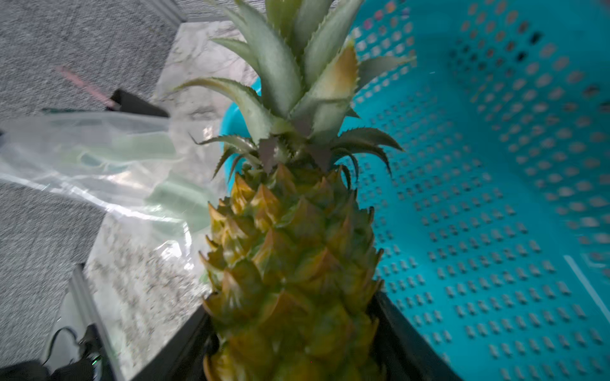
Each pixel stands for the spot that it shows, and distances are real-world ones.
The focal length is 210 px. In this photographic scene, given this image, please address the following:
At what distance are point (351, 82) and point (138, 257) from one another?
0.567 m

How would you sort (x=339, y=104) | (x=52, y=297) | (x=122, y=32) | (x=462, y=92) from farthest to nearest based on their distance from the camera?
(x=52, y=297) → (x=122, y=32) → (x=462, y=92) → (x=339, y=104)

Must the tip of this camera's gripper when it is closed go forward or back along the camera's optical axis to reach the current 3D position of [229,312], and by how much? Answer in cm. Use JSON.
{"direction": "back", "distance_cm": 3.0}

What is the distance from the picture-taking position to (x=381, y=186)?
0.236 metres

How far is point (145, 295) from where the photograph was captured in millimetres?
430

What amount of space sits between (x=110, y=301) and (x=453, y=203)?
2.248 feet

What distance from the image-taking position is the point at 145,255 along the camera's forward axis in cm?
45.8

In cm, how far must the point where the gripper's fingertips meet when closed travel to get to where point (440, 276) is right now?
16.9

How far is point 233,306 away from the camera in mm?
65

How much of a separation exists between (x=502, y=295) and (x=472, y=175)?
96 mm

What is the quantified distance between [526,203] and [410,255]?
98 mm

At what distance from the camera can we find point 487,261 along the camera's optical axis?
18.3 cm

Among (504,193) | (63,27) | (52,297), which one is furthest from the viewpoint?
(52,297)

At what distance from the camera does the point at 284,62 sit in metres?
0.087

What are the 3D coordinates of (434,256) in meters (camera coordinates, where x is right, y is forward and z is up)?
(0.130, 0.202, -0.063)

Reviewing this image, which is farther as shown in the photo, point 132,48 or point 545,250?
point 132,48

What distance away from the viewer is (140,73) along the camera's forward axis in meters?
0.575

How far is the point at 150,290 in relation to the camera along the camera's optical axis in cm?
42.5

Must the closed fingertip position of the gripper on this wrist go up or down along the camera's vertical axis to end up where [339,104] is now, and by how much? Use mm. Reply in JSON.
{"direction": "up", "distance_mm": 80}

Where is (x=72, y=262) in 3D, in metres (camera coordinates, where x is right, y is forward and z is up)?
(-0.652, 0.618, -0.212)

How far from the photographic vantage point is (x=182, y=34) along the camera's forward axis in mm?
580

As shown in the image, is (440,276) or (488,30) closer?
(488,30)

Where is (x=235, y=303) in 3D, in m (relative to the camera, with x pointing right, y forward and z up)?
(-0.019, 0.065, -0.034)

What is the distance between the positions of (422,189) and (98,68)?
728mm

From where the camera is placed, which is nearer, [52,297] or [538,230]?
[538,230]

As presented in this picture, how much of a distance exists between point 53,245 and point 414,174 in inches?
34.30

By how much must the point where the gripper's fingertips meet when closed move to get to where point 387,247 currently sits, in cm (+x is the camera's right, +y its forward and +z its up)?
(9.4, 12.8, -1.0)
